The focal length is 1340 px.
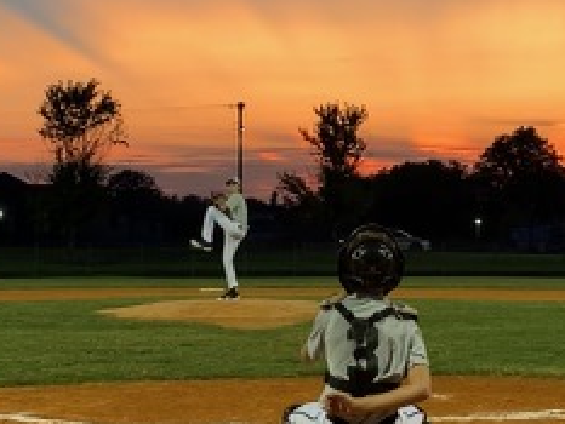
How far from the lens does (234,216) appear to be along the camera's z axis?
1000 inches

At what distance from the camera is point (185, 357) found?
756 inches

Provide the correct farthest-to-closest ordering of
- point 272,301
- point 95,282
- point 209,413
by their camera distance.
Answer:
point 95,282 > point 272,301 > point 209,413

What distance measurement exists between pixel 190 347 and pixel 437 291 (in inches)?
947

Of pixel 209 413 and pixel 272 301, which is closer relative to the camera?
pixel 209 413

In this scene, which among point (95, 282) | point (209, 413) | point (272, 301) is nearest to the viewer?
point (209, 413)

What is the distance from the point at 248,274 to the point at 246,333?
38547 mm

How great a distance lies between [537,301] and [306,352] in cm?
2676

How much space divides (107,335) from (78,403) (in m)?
8.01

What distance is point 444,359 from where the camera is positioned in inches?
747

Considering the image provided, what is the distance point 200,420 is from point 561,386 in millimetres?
5019

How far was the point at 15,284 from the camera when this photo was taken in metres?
50.6

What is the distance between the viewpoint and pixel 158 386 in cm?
1643

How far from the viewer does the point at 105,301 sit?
33.7 meters

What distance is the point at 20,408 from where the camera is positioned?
14485 millimetres

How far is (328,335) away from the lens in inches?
350

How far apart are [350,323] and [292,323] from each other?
14528mm

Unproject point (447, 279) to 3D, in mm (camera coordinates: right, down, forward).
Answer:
(7053, 2904, 56900)

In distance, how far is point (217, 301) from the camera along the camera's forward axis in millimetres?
25737

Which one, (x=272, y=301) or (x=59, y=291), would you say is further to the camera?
(x=59, y=291)

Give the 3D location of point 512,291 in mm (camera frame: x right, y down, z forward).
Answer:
(7559, 2628, 43534)

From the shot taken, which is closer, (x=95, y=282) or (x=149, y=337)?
(x=149, y=337)

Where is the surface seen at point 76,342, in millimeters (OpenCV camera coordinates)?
(-3260, 2090, 21700)
